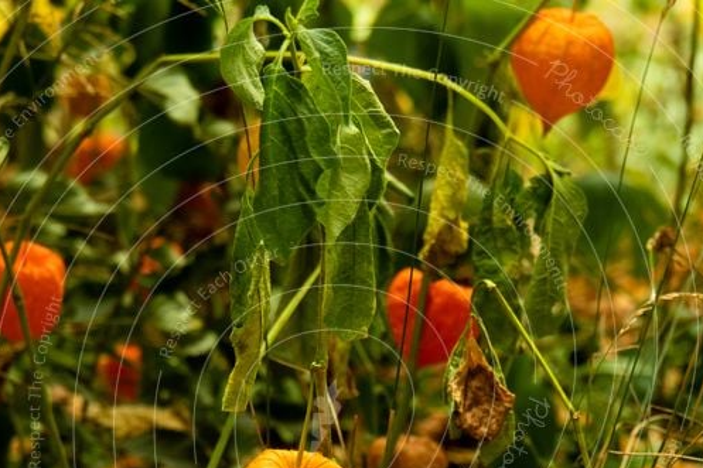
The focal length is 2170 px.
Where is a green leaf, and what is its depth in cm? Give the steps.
Pixel: (248, 310)
Edge pixels: (242, 409), (248, 197)
Apparent size = √((248 - 242)² + (409 - 197)²) = 212 px
Real size ≈ 7.4 cm
Distance from the camera = focal length × real size / apparent size = 2170 × 7.4 / 212 = 75.7 cm
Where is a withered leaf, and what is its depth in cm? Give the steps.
Pixel: (449, 207)
Edge pixels: (440, 266), (456, 135)
Apparent size = √((456 - 440)² + (266 - 135)²) = 132 px
Real size ≈ 5.1 cm
Distance from the camera = focal length × real size / apparent size = 2170 × 5.1 / 132 = 83.8 cm
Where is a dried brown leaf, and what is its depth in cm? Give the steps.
Pixel: (480, 396)
Edge pixels: (468, 338), (488, 439)
Apparent size = √((488 - 468)² + (439 - 338)²) = 103 px
Real size ≈ 3.7 cm
Distance from the camera = focal length × real size / apparent size = 2170 × 3.7 / 103 = 78.0 cm
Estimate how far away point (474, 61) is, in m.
0.978
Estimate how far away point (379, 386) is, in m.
1.028
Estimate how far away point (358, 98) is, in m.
0.760
